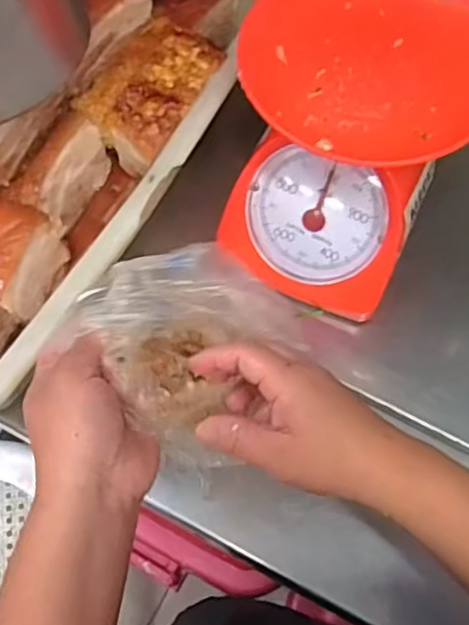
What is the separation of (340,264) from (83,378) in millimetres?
251

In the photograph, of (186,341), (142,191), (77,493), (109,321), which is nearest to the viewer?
(77,493)

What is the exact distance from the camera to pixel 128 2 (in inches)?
17.44

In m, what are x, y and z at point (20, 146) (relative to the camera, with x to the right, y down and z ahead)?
(-0.137, -0.105, 0.416)

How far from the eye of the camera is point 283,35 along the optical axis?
438 millimetres

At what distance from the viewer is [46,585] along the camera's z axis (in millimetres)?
277

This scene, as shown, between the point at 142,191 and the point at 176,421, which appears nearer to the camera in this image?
the point at 176,421

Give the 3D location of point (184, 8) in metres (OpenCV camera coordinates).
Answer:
(-0.037, -0.223, 0.488)

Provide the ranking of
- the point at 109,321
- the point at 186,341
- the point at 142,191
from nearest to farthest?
the point at 109,321 < the point at 142,191 < the point at 186,341

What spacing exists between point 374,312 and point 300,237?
8.8cm

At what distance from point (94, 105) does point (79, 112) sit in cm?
1.1

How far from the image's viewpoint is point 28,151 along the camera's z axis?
424 mm

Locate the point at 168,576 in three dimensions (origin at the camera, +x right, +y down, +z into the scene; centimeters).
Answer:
(-7.3, 28.9, 67.6)

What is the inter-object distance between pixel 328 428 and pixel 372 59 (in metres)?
0.259

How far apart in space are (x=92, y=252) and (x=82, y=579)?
194mm

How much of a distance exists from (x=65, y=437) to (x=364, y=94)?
28.8 cm

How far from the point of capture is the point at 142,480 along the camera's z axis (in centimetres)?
31.2

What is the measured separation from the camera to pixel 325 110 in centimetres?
41.8

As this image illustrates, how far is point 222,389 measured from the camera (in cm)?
39.3

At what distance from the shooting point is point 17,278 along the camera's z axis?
15.38 inches

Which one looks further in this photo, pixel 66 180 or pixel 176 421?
pixel 66 180

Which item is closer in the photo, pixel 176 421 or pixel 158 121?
pixel 176 421

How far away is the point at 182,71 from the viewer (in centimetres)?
45.0
